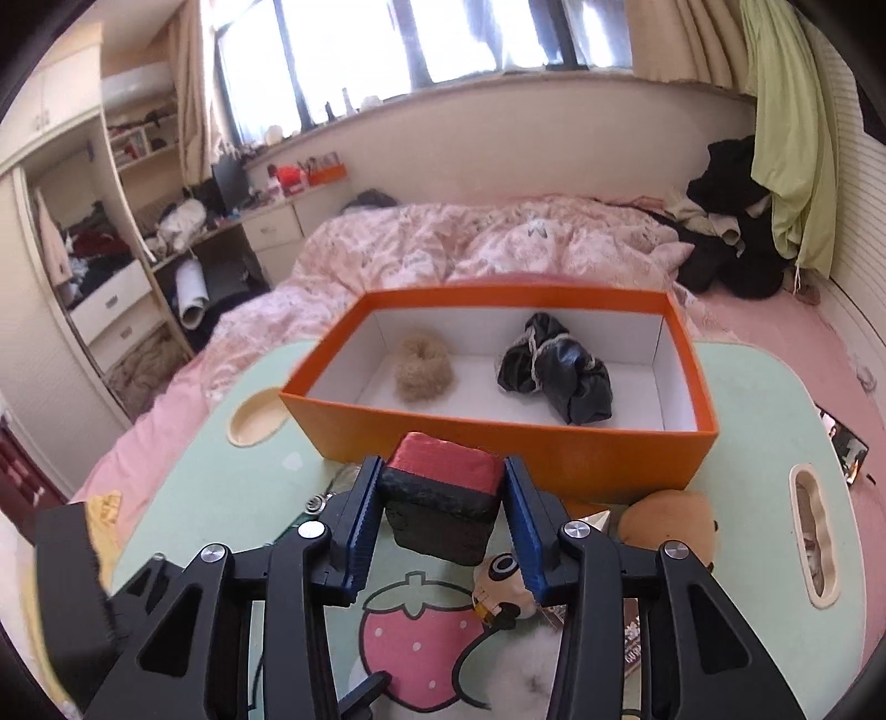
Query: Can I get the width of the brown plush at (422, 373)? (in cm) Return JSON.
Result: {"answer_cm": 4.1}
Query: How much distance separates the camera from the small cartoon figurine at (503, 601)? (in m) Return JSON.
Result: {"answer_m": 0.117}
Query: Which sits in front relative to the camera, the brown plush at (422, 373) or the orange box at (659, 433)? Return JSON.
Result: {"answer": "orange box"}
